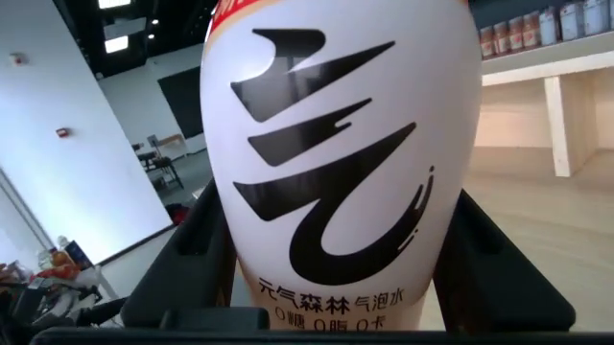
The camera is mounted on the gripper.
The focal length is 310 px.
Prompt: Could you work out the distance between the point at (567, 185) and the point at (522, 119) in inches? Number only.
Response: 6.4

Prompt: Find the real distance, not the image one, between the point at (252, 253) and the point at (576, 121). Use inches. Number only.
Response: 21.4

Prompt: From the point at (460, 284), how far is the point at (536, 252) in inches? Number only.
Response: 13.5

Prompt: Going by depth from the camera, is the point at (536, 252) the nearer one relative to the point at (567, 185)?
Response: yes

Prompt: Depth of the point at (460, 284) from the viewer in inches? Number only.
Response: 3.2

